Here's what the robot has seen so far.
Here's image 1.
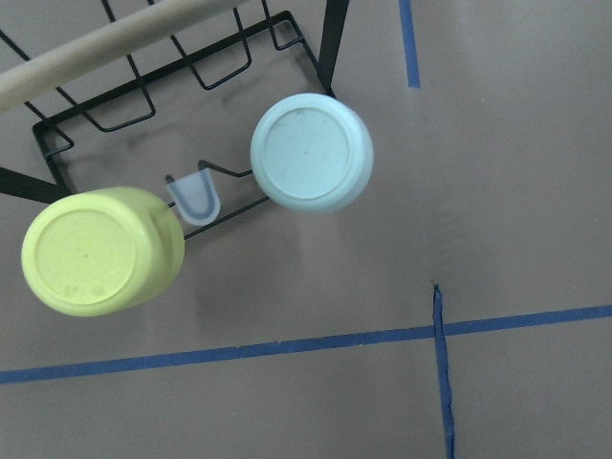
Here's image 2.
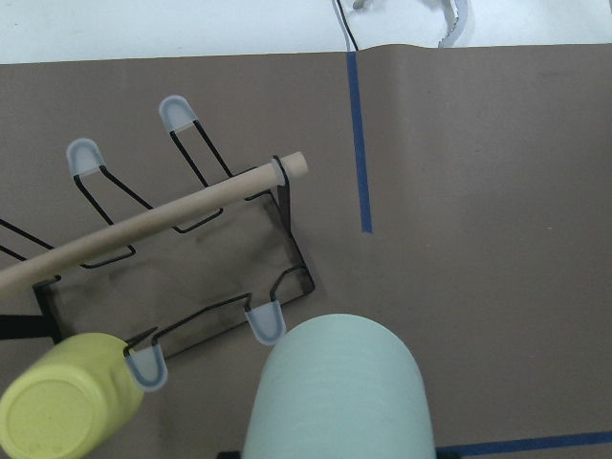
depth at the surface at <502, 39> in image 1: 39 cm.
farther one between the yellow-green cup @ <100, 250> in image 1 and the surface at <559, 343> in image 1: The surface at <559, 343> in image 1.
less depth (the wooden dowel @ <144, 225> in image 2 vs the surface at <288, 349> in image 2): The surface at <288, 349> in image 2.
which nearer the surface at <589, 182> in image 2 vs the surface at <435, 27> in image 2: The surface at <589, 182> in image 2.
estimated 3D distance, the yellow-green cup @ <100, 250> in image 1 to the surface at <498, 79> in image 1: 35 cm.
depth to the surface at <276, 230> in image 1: 37 cm.
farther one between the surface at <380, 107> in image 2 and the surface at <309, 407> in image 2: The surface at <380, 107> in image 2.
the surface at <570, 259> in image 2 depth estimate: 44 cm.
